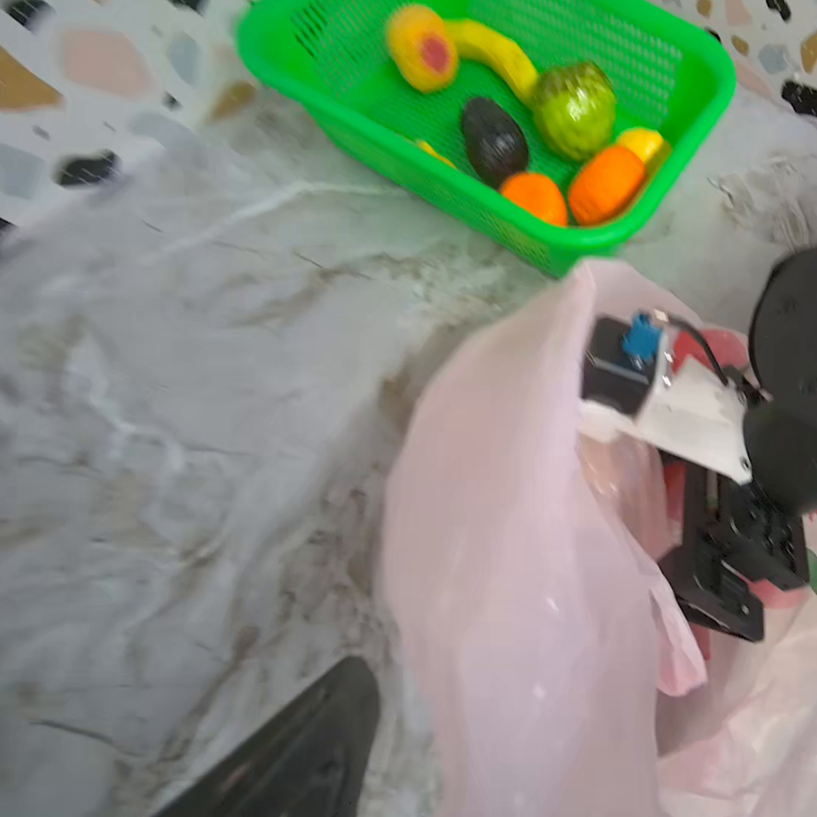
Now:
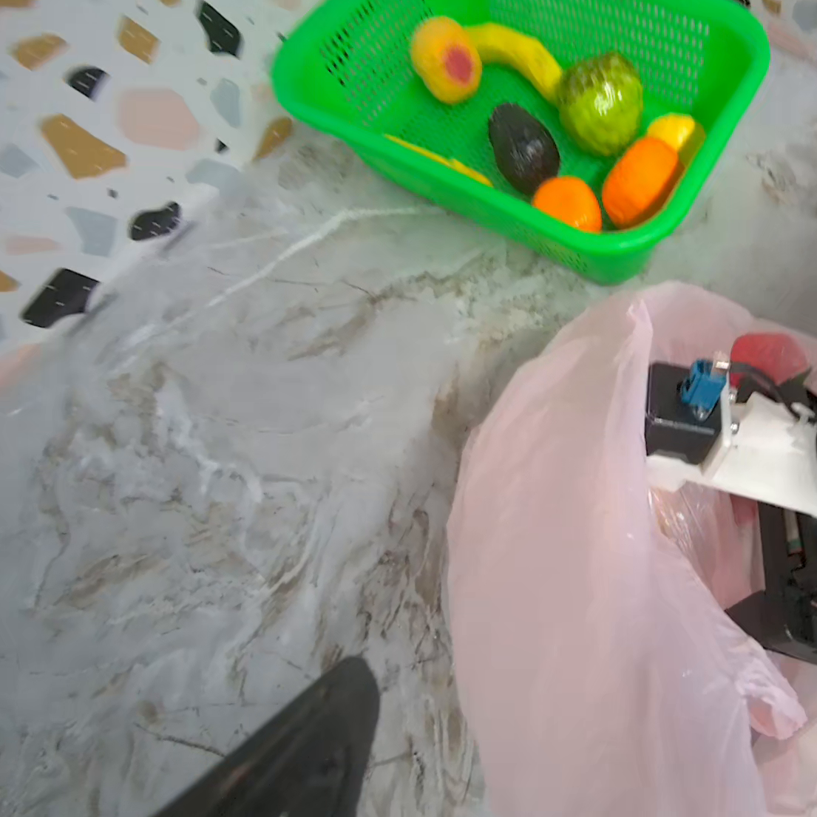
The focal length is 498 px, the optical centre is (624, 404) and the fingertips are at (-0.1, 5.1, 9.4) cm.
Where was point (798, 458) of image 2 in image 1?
[724, 426]
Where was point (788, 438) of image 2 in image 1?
[716, 405]
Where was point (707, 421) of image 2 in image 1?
[643, 371]
